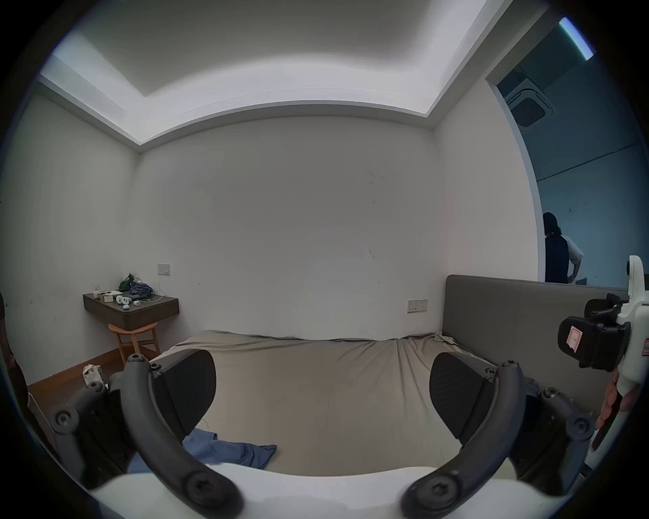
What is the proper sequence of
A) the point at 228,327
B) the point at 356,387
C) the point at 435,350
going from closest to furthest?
1. the point at 356,387
2. the point at 435,350
3. the point at 228,327

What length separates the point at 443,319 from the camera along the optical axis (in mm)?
1336

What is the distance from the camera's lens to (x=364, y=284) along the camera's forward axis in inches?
54.06

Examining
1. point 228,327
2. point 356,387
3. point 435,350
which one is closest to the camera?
point 356,387

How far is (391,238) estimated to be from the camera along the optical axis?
4.518ft

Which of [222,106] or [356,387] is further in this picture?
[222,106]

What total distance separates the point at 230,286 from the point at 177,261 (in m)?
0.578

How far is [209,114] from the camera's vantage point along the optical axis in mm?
1210

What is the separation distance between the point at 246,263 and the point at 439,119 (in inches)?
81.67

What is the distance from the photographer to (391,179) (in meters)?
1.380

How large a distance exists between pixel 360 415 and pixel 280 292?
985mm

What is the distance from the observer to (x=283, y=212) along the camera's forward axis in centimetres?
136.9

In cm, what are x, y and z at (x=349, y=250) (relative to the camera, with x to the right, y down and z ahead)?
(17.4, -7.0, 137.3)

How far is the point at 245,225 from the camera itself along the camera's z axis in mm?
1364

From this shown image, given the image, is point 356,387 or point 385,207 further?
point 385,207

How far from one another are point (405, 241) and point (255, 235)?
1.136 metres

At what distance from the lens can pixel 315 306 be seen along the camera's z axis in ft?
4.491

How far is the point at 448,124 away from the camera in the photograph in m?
1.152

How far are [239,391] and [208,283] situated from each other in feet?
3.156

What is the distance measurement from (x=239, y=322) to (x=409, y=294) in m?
1.335

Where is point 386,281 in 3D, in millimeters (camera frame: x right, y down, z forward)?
(460, 156, 1375)

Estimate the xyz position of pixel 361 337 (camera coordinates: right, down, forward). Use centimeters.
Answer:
(27.7, 59.0, 137.3)

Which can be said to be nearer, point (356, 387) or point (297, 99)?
point (356, 387)
